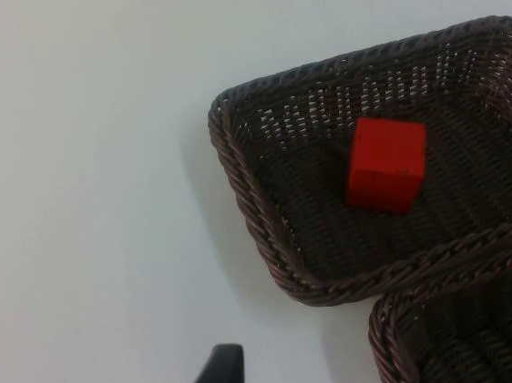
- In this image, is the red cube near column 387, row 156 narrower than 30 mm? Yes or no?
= no
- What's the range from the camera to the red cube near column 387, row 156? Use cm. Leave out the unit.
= 39.9
